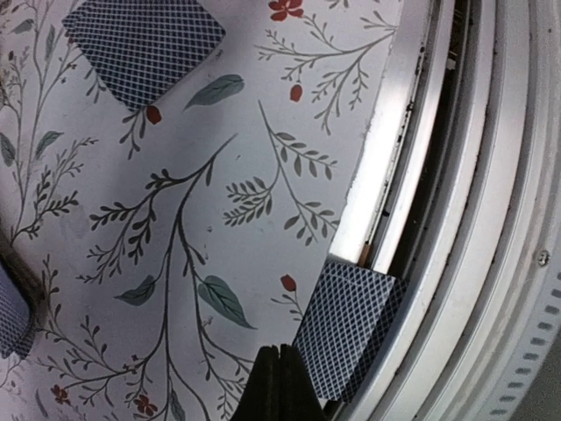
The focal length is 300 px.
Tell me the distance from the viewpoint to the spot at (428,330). Around 5.2 inches
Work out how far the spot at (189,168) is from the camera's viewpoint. Around 5.3 inches
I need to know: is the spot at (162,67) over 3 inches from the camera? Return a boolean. True
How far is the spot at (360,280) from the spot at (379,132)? Around 3.0 inches
